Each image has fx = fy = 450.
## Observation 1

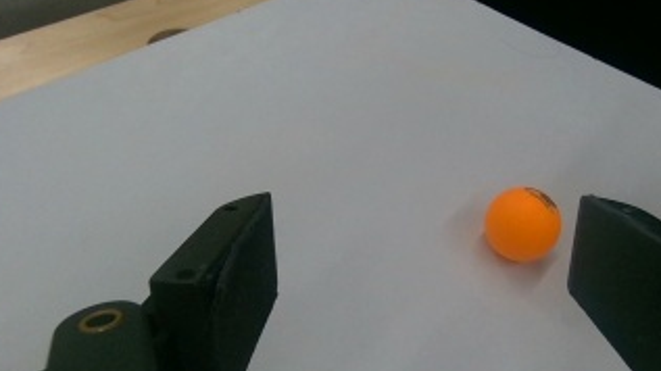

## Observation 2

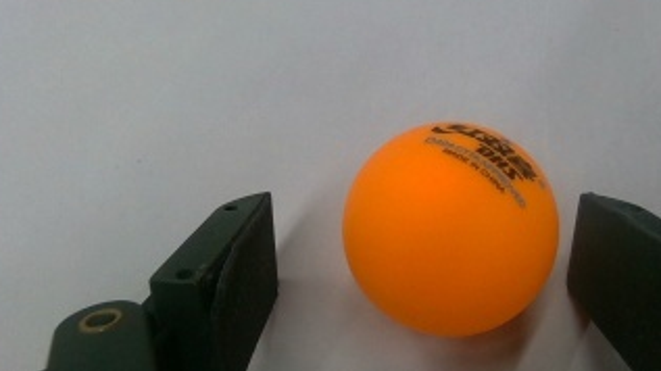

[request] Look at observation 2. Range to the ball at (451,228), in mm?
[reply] 69 millimeters
